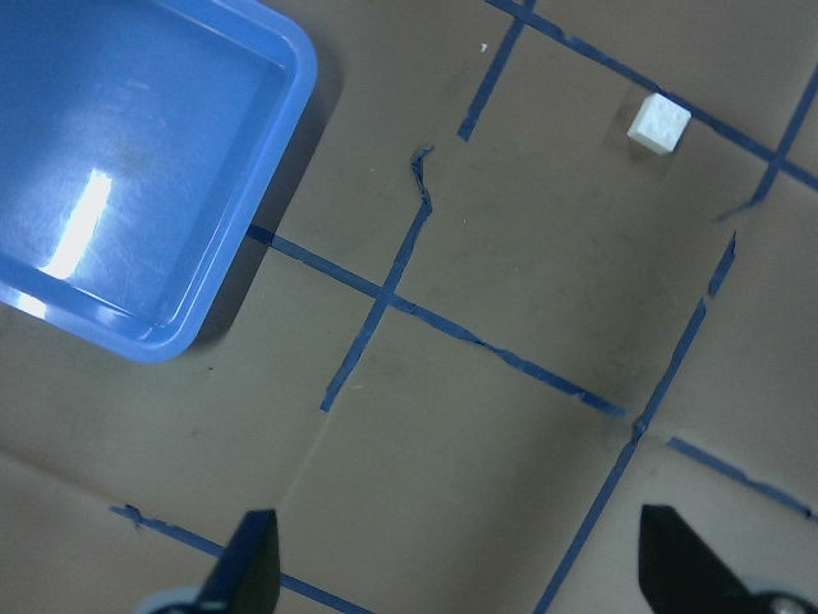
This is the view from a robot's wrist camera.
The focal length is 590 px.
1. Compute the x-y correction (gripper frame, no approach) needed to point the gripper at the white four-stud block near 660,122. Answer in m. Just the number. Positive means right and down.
[+0.171, -0.167]
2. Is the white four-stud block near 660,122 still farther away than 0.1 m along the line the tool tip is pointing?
Yes.
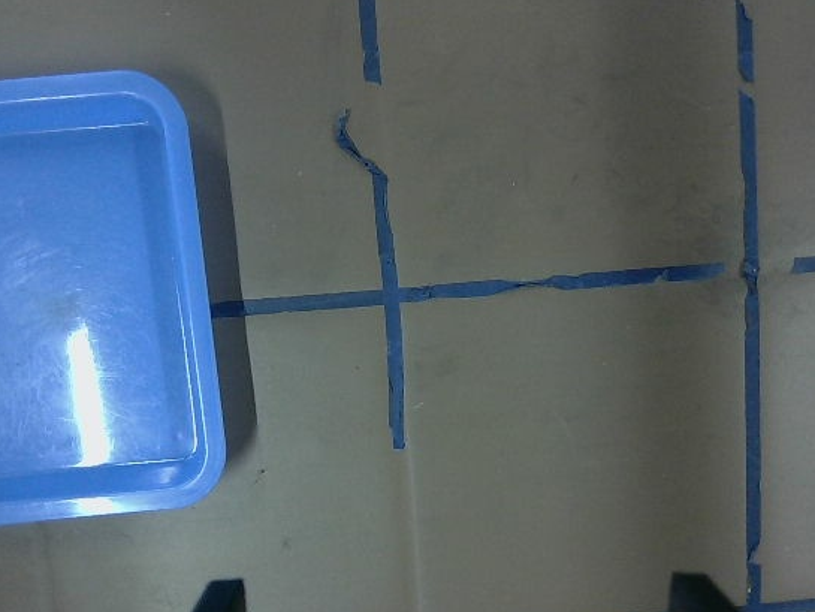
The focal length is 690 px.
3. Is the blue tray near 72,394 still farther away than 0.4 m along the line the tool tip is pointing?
No.
